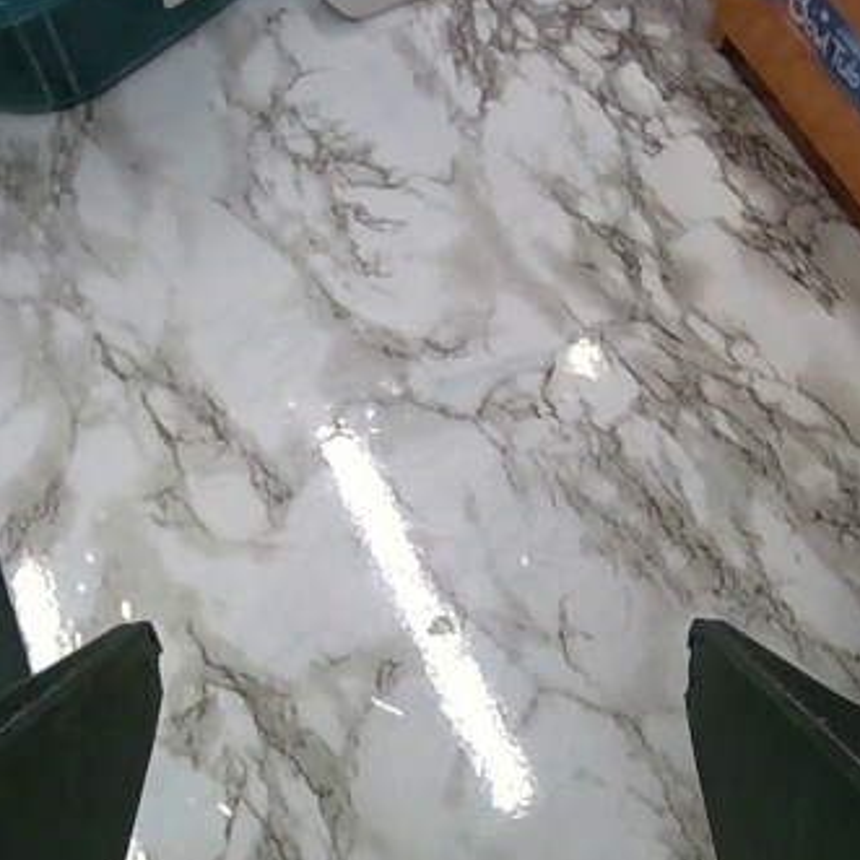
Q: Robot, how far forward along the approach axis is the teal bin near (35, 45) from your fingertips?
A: About 15.4 in.
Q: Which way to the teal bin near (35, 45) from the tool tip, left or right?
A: Left.
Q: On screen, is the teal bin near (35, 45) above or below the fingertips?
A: Above.
